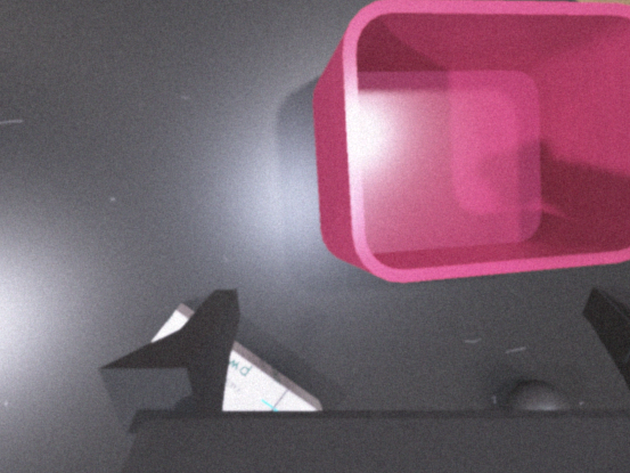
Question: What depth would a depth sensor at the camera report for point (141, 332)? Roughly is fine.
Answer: around 28 centimeters

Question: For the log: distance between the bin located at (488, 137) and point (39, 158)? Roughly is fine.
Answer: around 31 centimeters

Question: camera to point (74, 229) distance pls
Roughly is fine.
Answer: around 27 centimeters

